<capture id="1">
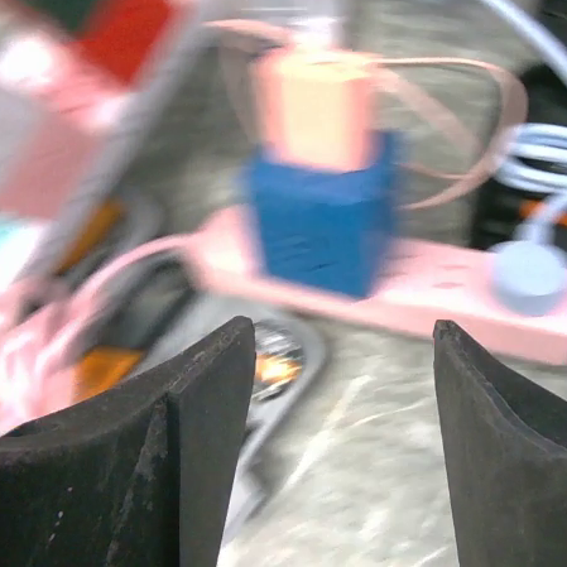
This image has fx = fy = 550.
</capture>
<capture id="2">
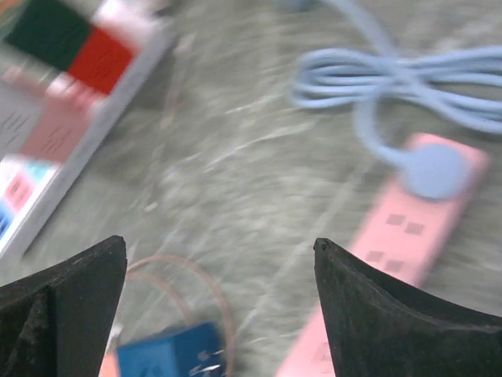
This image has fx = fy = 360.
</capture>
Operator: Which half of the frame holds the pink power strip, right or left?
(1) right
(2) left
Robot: 1
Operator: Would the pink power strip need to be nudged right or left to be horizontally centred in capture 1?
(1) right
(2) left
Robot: 2
